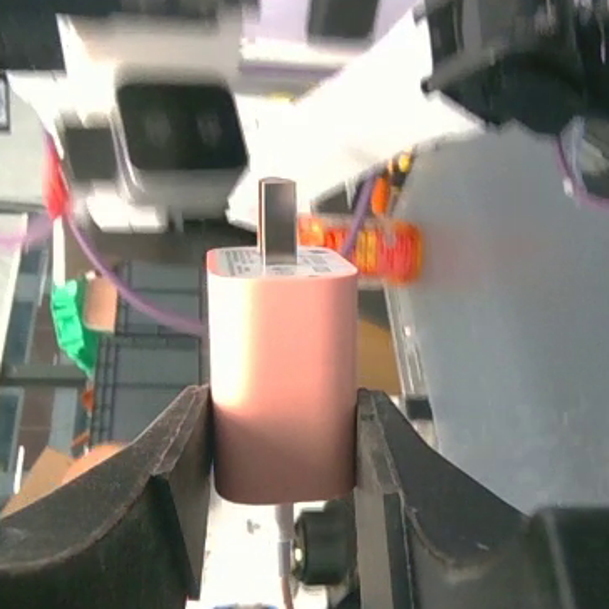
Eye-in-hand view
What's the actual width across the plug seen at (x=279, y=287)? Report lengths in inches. Close to 1.0 inches.
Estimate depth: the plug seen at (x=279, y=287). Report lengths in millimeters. Its depth is about 124 millimeters.
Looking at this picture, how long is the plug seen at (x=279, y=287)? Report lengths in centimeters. Maybe 5.9 centimeters.
